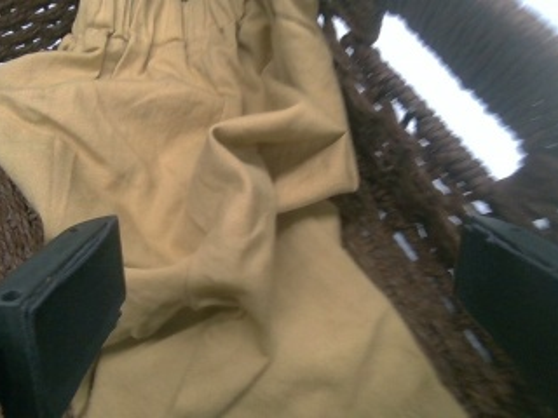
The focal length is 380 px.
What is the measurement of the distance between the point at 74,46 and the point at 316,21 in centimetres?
14.4

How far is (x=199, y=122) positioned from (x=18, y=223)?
113 mm

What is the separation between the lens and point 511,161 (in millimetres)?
127

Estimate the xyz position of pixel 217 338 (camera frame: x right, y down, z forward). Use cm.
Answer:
(-2.5, 5.1, 14.7)

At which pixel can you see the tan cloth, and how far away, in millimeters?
(211, 201), 149 millimeters

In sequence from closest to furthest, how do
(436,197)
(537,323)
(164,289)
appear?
(537,323)
(164,289)
(436,197)

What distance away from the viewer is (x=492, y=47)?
0.379 ft

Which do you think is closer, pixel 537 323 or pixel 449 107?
pixel 537 323

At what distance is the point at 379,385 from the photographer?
0.153m

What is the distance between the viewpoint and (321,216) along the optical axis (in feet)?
0.590

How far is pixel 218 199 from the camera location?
0.478 ft

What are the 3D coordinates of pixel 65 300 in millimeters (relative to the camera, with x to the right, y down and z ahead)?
(-38, 16, 64)

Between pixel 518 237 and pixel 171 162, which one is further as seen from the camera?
pixel 171 162

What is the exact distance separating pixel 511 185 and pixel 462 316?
0.075m

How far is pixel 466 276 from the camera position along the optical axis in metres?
0.094

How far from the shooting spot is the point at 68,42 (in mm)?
215

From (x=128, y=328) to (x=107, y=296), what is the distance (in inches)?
2.73

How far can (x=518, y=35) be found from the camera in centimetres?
10.8
